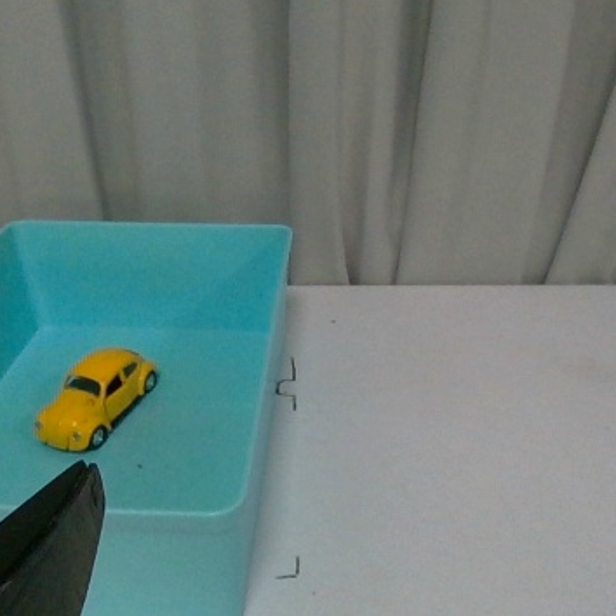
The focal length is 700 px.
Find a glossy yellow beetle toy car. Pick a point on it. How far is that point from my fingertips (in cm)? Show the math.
Where the fingertips would meet: pixel (370, 467), depth ~ 10.2 cm
Glossy yellow beetle toy car: pixel (107, 381), depth ~ 47.1 cm
Forward = object depth - fingertip depth = 47.1 - 10.2 = 36.9 cm
Right of the fingertips ~ -14.6 cm
Down from the fingertips ~ 2.0 cm
Total distance = sqrt(forward**2 + right**2 + down**2) = sqrt(36.9**2 + (-14.6)**2 + 2.0**2) = 39.7 cm
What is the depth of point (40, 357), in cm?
57.7
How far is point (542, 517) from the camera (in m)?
0.437
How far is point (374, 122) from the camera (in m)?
0.568
